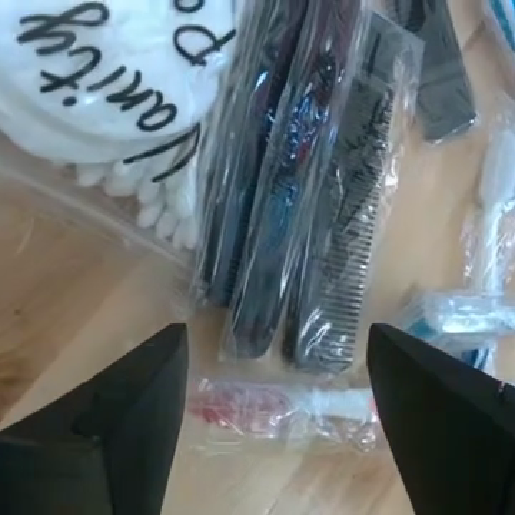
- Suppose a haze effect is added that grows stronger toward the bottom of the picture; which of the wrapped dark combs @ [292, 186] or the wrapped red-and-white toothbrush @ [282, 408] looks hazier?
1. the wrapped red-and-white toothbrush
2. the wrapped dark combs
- 1.
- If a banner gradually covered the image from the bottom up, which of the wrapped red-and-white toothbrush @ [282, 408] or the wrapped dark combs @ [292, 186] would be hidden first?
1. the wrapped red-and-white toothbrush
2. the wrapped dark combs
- 1.
